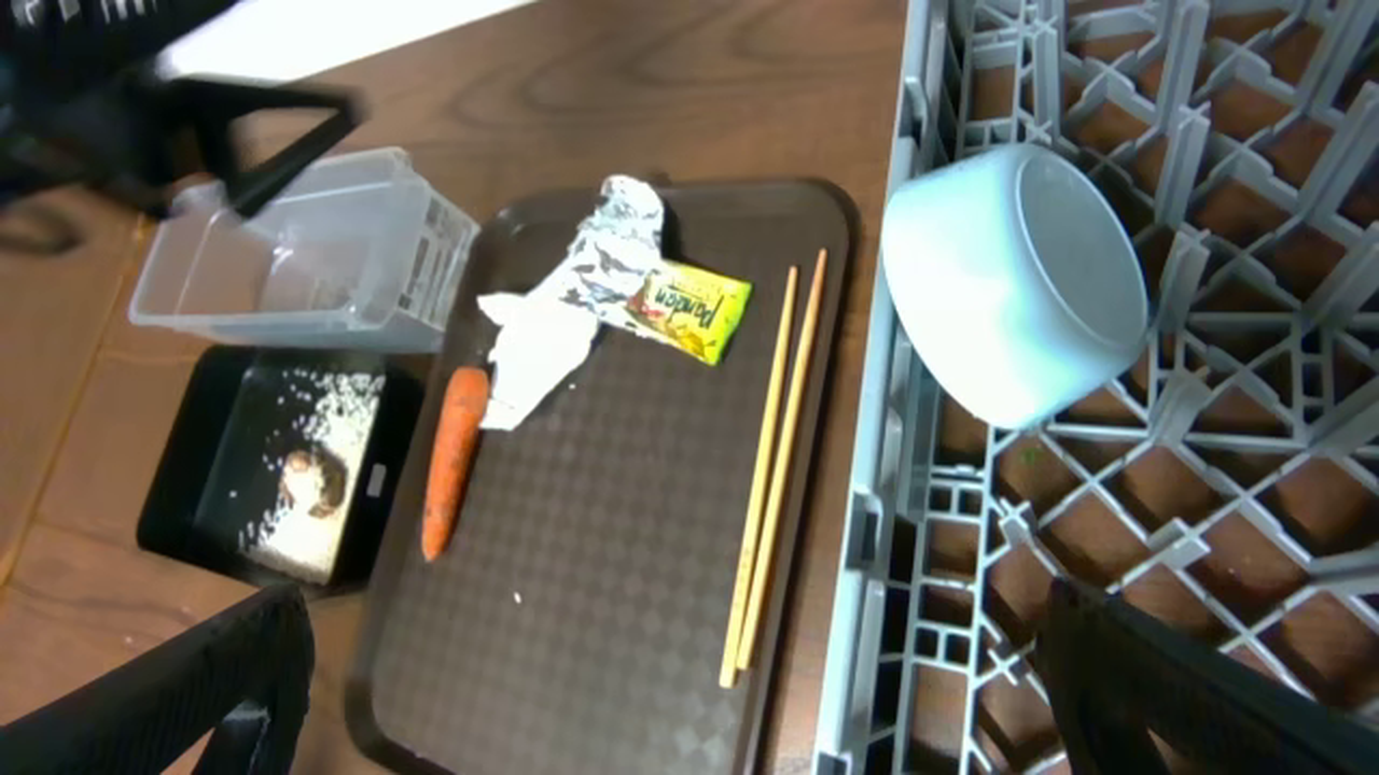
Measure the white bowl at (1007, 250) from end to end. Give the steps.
True size ≈ 9.8 cm
Opposite edges: (957, 165), (1074, 398)
Size in pixels = √((1074 − 957)² + (398 − 165)²) = 261 px
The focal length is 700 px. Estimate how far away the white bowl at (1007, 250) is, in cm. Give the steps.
Depth = focal length × true size / size in pixels = 700 × 9.8 / 261 = 26.3 cm
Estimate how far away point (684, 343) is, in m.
0.433
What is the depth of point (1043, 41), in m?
0.321
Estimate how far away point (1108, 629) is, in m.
0.080
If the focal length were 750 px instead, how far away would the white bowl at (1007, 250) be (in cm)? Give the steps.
Depth = focal length × true size / size in pixels = 750 × 9.8 / 261 = 28.2 cm
